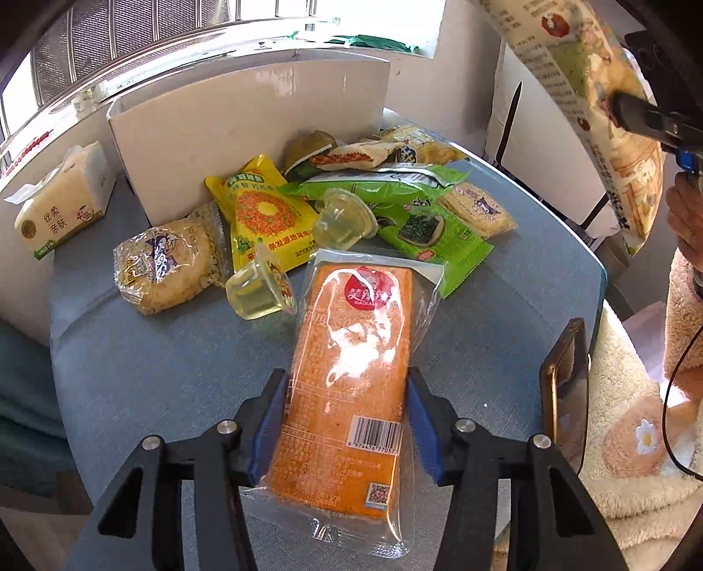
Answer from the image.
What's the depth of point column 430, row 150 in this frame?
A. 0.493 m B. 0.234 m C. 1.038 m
B
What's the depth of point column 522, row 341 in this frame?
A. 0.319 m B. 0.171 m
B
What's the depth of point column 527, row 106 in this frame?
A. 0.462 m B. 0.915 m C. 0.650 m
A
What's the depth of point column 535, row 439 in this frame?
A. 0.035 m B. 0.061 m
B
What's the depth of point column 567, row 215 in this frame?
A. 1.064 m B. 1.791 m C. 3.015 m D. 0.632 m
D
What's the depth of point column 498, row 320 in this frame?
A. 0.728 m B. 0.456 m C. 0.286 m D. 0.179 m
D
